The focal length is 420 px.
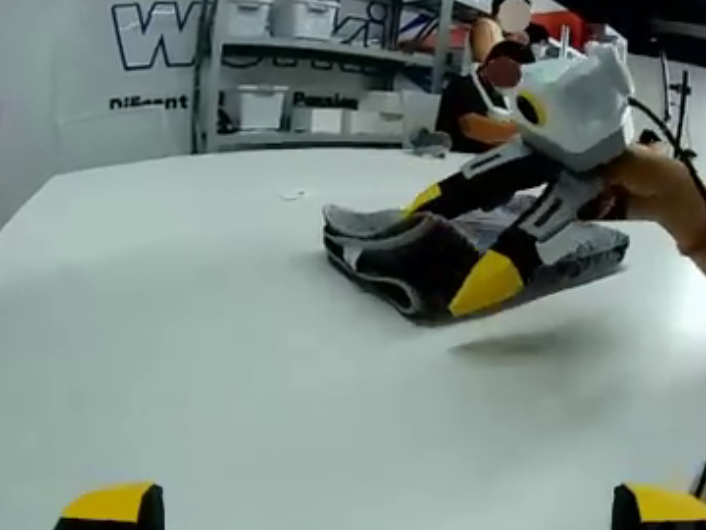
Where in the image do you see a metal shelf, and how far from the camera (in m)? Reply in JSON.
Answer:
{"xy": [318, 48], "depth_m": 2.096}

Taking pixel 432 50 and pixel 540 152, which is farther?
pixel 432 50

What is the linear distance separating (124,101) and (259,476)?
270.8 cm

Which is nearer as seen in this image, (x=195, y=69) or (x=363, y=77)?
(x=195, y=69)

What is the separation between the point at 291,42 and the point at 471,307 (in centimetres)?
217.5

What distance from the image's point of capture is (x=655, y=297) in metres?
0.367

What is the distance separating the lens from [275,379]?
0.729ft

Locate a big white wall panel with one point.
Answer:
[83,44]

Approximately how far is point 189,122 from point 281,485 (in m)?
2.720

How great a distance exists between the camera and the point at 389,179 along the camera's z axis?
0.805 m

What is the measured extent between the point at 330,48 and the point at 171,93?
1.053m

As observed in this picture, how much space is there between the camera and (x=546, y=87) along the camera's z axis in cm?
21.5

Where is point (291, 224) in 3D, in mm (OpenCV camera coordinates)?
(-74, -48, 489)

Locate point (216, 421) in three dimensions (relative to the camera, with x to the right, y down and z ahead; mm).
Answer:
(-69, 75, 187)

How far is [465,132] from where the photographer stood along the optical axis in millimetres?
1537

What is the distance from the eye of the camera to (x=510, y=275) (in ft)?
0.771

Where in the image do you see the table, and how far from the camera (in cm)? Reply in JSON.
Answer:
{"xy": [181, 358], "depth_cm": 23.3}

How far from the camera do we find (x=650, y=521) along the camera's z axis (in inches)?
2.55

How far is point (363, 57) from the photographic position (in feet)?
9.057
